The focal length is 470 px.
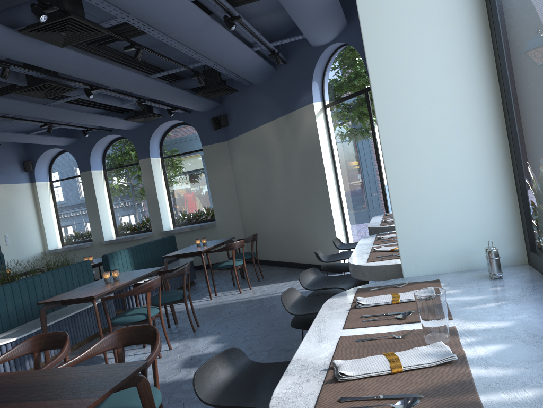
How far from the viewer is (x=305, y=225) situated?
8025 mm

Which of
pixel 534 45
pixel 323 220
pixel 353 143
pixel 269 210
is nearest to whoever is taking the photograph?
pixel 534 45

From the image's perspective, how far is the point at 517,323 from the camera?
124 centimetres

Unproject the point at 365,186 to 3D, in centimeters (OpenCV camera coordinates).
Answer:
(137, -26, 685)

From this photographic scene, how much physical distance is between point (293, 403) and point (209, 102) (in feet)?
29.4

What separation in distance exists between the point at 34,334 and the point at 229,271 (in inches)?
188

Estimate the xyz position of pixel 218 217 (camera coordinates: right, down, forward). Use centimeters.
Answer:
(-116, 30, 1034)

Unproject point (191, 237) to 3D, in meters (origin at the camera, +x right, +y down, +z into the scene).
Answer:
(-1.80, 0.74, 10.55)

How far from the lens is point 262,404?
5.21 feet

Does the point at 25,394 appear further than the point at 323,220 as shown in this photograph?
No

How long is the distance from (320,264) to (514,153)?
6.20 meters

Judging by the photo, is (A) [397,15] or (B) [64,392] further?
(B) [64,392]

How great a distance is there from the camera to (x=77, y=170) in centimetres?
1179

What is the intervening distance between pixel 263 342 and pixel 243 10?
170 inches

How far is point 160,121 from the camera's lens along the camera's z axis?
1053 cm

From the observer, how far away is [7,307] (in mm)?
5236

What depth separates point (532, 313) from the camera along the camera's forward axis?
129 centimetres

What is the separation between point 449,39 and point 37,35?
4.22 metres

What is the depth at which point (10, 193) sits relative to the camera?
10.9m

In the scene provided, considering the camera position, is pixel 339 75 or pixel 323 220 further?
pixel 323 220

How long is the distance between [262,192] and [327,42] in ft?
11.0

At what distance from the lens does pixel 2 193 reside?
10.7m

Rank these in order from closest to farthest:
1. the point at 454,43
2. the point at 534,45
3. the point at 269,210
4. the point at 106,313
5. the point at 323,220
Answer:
the point at 534,45
the point at 454,43
the point at 106,313
the point at 323,220
the point at 269,210
